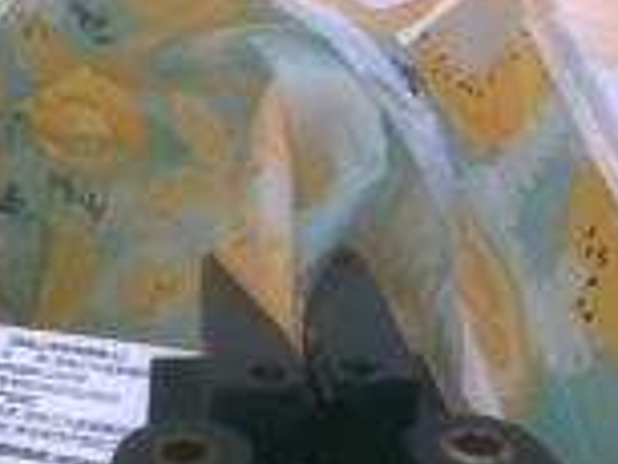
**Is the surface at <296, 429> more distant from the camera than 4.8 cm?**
yes

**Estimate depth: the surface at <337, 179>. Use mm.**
117

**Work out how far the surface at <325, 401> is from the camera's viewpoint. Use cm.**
8.4

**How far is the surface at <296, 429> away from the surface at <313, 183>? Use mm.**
42

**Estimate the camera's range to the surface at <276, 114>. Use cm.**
12.4

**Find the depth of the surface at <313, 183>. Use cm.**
11.7

